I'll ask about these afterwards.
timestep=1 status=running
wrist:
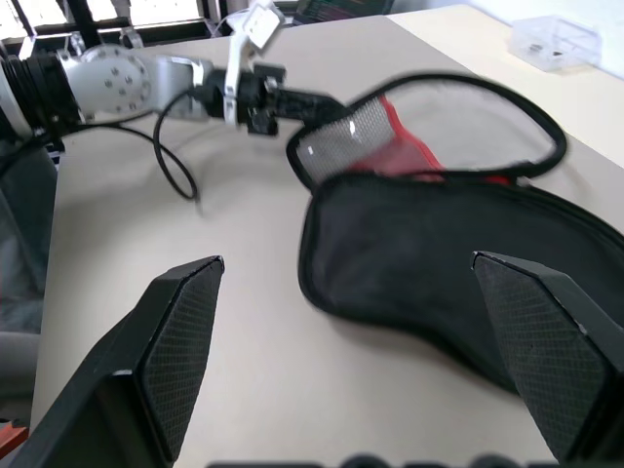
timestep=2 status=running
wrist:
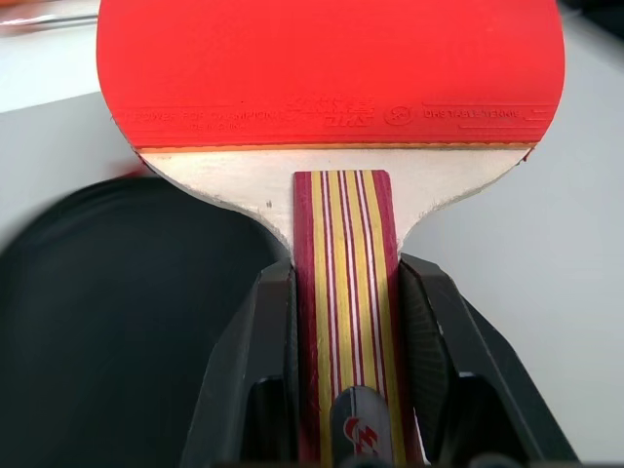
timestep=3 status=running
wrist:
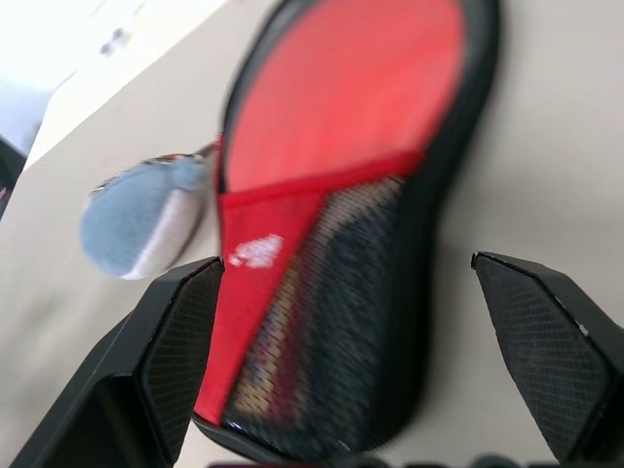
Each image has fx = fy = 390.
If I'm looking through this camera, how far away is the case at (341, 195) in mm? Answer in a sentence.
The depth is 159 mm.
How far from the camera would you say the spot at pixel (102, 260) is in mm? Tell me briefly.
Roughly 250 mm.
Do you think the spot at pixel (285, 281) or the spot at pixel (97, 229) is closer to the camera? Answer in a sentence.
The closer one is the spot at pixel (285, 281).
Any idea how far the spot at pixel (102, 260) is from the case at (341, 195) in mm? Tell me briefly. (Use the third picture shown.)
Roughly 177 mm in a straight line.
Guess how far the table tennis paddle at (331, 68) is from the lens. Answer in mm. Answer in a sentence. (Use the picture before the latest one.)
Its depth is about 113 mm.
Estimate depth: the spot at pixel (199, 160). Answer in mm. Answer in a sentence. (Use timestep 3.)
It's 262 mm away.
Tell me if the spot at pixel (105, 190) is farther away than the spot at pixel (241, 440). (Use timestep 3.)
yes
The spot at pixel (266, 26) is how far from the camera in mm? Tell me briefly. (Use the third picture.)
285 mm from the camera.
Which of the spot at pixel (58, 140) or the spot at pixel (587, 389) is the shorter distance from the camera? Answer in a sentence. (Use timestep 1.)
The spot at pixel (587, 389) is in front.
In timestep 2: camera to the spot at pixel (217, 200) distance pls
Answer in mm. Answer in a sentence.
I'd estimate 106 mm.
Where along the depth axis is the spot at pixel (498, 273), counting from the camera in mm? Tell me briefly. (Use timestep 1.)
93 mm from the camera.
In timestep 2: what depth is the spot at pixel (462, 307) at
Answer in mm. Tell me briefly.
Looks like 68 mm.
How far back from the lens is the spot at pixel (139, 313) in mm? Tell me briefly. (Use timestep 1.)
Approximately 70 mm.
